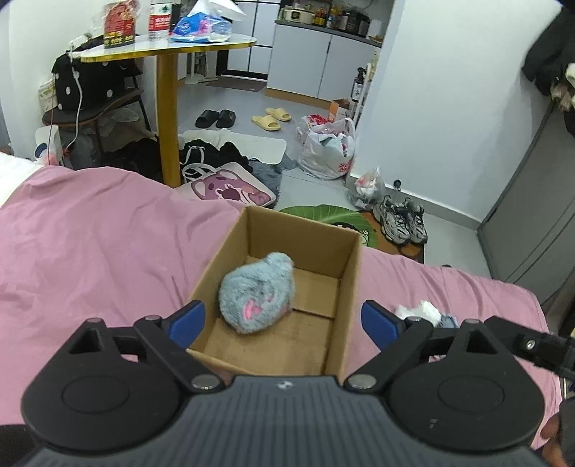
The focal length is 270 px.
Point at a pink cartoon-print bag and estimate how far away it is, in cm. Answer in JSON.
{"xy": [230, 187], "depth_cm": 104.9}
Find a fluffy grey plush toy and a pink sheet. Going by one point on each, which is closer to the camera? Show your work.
Fluffy grey plush toy: at (257, 293), depth: about 29.0 cm
Pink sheet: at (90, 244), depth: about 34.8 cm
Comparison: 29.0 < 34.8
Closer: fluffy grey plush toy
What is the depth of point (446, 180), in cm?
121.1
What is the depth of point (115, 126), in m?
1.138
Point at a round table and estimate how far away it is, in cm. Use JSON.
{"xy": [169, 47], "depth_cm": 43.7}
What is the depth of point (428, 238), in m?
1.220
